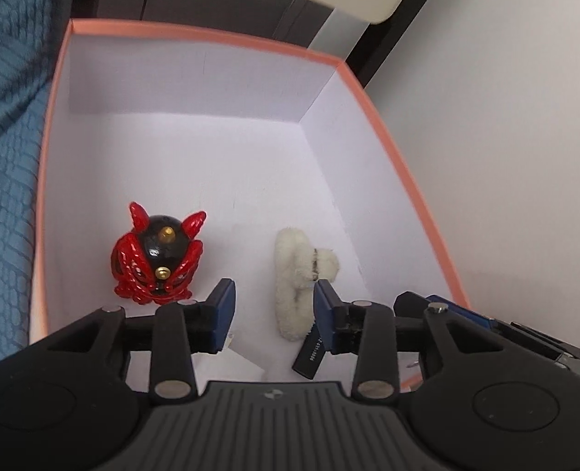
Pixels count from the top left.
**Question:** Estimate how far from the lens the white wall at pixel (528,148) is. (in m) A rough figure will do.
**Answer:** The estimated depth of the white wall at pixel (528,148) from the camera is 0.34 m.

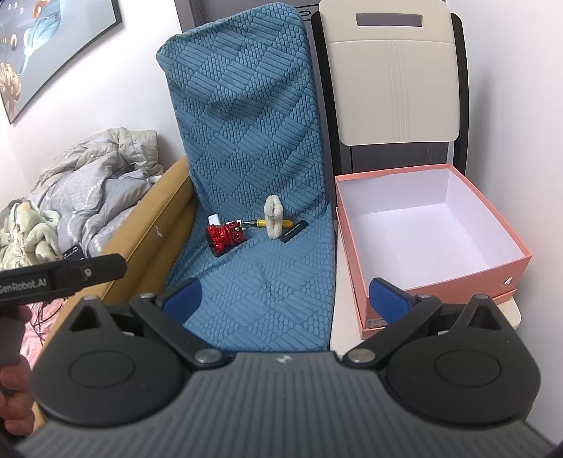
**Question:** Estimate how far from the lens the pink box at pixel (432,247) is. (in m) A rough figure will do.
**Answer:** The estimated depth of the pink box at pixel (432,247) from the camera is 0.49 m.

